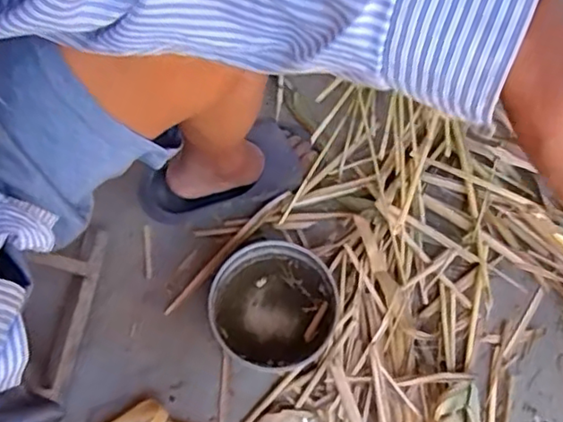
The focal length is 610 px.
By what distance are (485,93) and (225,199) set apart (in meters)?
0.593

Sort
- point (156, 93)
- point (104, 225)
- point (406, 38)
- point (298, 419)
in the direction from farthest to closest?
1. point (104, 225)
2. point (298, 419)
3. point (156, 93)
4. point (406, 38)

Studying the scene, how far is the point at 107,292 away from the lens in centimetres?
86.5

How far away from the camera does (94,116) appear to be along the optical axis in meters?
0.456

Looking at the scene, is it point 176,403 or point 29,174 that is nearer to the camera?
point 29,174

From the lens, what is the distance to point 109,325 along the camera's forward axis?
2.787 ft

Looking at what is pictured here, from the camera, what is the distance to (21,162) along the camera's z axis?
47.2 cm

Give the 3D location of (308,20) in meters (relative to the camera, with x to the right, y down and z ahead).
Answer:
(0.013, -0.095, 0.304)

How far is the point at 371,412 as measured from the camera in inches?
31.36

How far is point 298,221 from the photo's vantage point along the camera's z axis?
2.880 feet

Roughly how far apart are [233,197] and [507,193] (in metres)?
0.378

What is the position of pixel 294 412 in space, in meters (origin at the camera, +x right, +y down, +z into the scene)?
(0.017, 0.259, 0.793)

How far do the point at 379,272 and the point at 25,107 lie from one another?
0.528 metres

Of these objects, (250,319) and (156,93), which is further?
(250,319)

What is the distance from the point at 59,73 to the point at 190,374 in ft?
1.628

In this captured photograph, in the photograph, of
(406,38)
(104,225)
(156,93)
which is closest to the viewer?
(406,38)

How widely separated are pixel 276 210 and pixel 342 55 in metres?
0.585

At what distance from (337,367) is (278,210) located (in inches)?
9.18

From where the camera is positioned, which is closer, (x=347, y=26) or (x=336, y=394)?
(x=347, y=26)

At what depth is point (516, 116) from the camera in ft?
0.890

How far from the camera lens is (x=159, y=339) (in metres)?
0.835

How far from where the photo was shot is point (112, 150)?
0.491 metres

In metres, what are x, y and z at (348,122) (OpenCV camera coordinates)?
(0.099, -0.130, 0.902)
